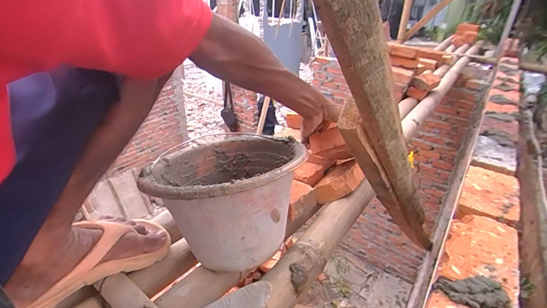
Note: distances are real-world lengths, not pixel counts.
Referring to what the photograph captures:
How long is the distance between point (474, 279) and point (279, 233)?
25.4 centimetres

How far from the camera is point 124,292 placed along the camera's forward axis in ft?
1.325

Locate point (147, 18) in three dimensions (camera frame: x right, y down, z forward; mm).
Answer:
(-117, -125, 271)

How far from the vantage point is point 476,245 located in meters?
0.384

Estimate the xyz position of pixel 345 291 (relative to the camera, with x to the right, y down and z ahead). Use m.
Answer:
(0.638, 1.225, 2.610)

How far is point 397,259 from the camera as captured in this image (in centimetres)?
261.0

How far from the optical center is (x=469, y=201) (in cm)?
47.1

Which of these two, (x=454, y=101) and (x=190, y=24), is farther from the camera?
(x=454, y=101)

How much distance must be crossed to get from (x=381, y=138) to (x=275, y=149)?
0.199 metres

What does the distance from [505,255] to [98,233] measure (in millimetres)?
548

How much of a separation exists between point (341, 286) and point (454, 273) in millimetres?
2569

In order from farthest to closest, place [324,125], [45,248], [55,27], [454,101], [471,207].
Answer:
[454,101]
[324,125]
[471,207]
[45,248]
[55,27]

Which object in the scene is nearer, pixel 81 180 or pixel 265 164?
pixel 81 180

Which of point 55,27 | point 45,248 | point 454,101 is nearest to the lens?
point 55,27

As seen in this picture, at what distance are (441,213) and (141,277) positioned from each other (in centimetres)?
225.5

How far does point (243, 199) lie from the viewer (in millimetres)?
384

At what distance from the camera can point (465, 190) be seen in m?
0.490

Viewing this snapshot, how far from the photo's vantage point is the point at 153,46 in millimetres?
294

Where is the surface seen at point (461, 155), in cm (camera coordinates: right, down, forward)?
(122.7, 0.8, 192.2)

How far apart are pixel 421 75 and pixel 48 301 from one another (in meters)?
1.544

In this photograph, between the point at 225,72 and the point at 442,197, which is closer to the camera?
the point at 225,72

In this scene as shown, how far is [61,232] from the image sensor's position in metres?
0.377

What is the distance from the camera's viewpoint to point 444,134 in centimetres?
207.6
